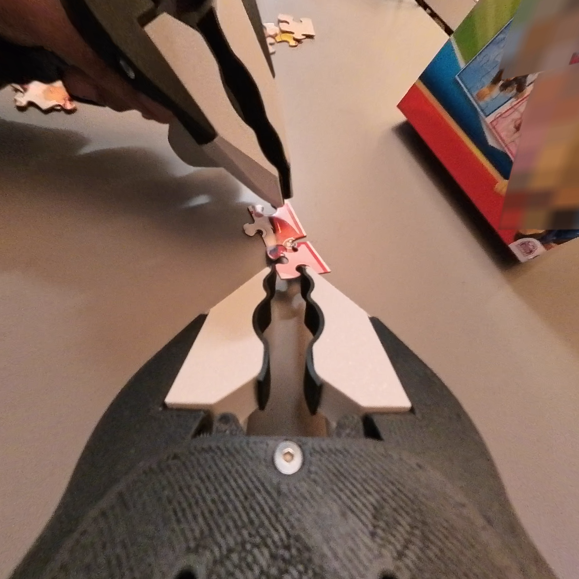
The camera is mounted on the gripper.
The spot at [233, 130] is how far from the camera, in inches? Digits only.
4.8
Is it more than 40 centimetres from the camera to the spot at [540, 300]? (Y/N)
N
